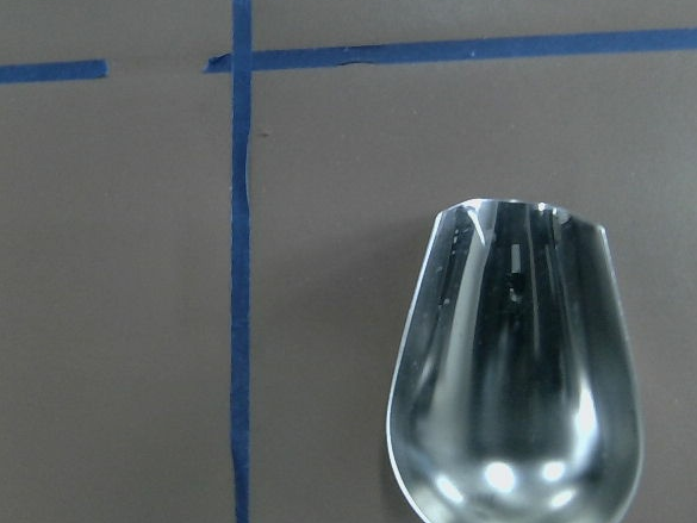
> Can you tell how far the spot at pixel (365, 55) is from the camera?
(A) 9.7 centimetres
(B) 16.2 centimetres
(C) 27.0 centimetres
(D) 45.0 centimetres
(C)
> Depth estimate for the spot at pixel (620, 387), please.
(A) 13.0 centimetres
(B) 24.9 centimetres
(B)
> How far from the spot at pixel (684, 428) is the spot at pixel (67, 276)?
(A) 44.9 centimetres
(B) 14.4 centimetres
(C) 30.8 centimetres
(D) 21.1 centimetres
(C)
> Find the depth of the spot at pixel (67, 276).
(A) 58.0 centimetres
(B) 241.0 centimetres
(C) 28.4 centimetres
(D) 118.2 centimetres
(C)
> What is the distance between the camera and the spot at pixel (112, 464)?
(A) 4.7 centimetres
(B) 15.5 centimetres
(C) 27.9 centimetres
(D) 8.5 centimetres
(C)
